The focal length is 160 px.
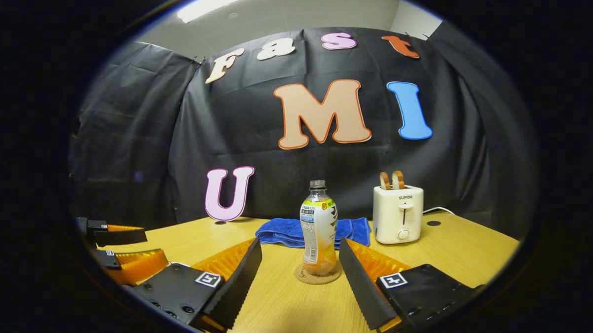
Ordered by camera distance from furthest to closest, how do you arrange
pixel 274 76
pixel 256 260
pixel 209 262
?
pixel 274 76 > pixel 256 260 > pixel 209 262

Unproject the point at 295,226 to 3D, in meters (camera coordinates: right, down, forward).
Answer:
(-0.004, 0.224, 0.483)

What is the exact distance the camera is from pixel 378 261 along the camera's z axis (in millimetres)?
85

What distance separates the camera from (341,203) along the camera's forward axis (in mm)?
593

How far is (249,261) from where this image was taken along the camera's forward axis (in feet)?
0.322

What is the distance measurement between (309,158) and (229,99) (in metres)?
0.589

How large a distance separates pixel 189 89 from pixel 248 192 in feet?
3.149

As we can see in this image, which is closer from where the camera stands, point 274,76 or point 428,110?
point 428,110

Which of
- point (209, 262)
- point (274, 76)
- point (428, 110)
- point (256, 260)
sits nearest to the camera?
point (209, 262)

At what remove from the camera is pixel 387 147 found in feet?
1.727

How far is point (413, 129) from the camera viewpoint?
479mm

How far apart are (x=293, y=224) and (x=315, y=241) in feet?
0.963

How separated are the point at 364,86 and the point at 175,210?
129.3 cm

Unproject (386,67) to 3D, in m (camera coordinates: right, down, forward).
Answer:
(0.408, -0.535, 0.504)

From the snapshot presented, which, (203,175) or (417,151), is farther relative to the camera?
(203,175)

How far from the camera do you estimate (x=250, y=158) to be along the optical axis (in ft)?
2.298

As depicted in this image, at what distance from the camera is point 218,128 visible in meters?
0.768

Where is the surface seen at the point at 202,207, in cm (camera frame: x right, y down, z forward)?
(-53.1, 25.7, 74.7)

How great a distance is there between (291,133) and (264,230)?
0.441 m

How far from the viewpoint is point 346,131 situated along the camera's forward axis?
577mm

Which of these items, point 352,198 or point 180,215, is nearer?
point 352,198

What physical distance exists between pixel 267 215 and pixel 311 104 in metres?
0.594

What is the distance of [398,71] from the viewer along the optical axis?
48.6cm
